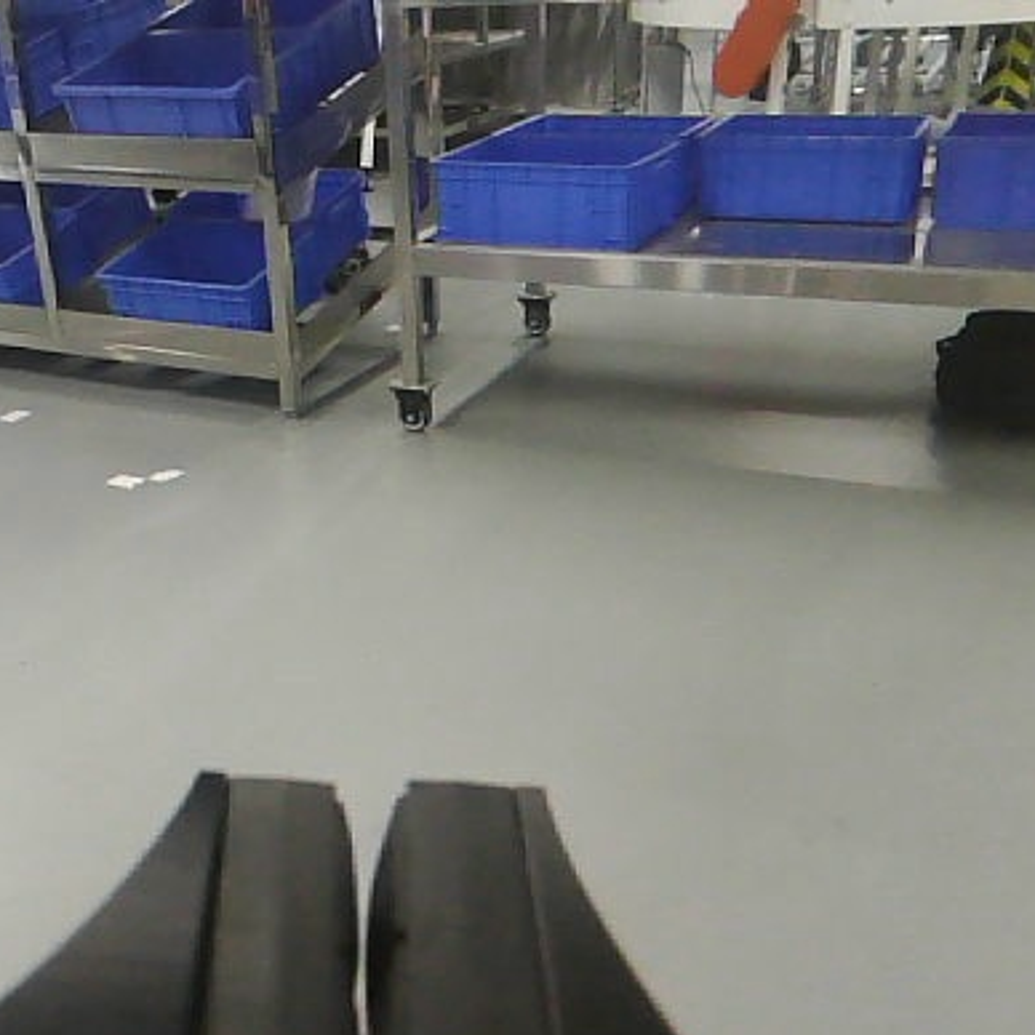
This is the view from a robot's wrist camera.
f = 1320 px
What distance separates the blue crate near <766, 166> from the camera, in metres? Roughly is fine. 2.56 metres.
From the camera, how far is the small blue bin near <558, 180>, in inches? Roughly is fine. 96 inches.
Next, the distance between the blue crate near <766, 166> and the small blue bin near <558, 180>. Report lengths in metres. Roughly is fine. 0.45 metres.
